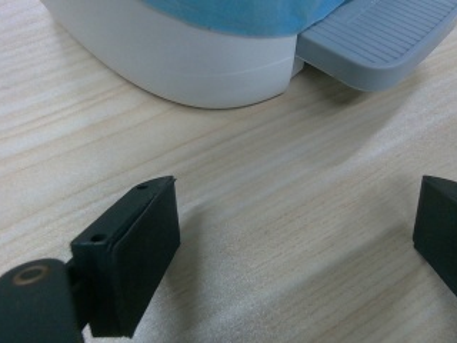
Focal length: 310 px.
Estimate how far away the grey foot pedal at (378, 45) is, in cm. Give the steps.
Actual size ≈ 5.2 cm
Endpoints: (297, 45), (436, 45)
Size in pixels = 436 − 297 = 139 px
Depth = focal length × actual size ÷ size in pixels = 310 × 5.2 ÷ 139 = 11.6 cm
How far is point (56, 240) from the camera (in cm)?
10.5
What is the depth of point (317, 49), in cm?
11.1
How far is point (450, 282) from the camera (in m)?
0.079
